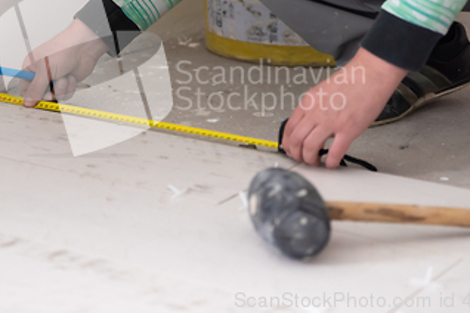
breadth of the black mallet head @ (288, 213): 0.08m
